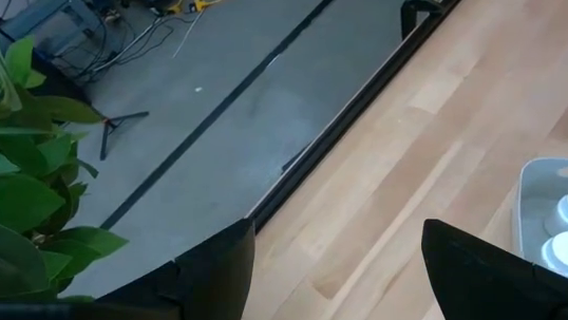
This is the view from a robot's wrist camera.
From the camera, how far is pixel [247, 12]? [metres] Answer: Approx. 2.54 m.
Distance of pixel [148, 124] from the lens? [metres] Answer: Approx. 2.20 m.
Depth-wise, which is further back, pixel [200, 108] or pixel [209, 283]? Answer: Pixel [200, 108].
how far between pixel [247, 12] and pixel [148, 124]
[metres] Answer: Approx. 1.09 m.
Which one is closer to the lens, pixel [532, 57] or pixel [219, 105], in this image? Answer: Pixel [532, 57].
Could you estimate how far pixel [281, 67] is from the camera? [metres] Answer: Approx. 2.07 m.
Pixel [200, 108] and pixel [281, 67]: distance? [metres] Answer: Approx. 0.55 m.
